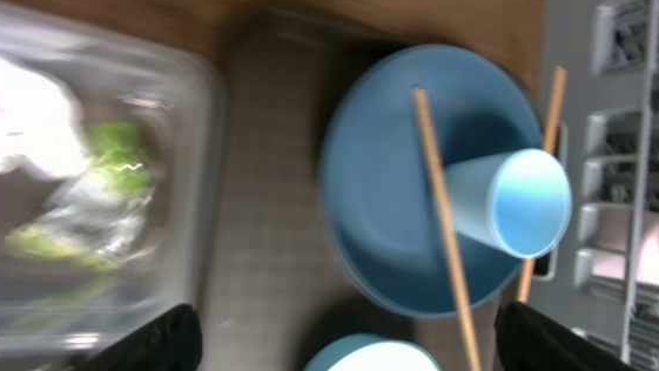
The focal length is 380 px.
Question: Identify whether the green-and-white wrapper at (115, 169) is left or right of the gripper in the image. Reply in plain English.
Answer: Relative to the gripper, the green-and-white wrapper at (115, 169) is on the left.

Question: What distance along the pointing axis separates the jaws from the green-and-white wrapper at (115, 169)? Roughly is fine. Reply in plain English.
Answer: The axial distance from the jaws to the green-and-white wrapper at (115, 169) is 12 cm.

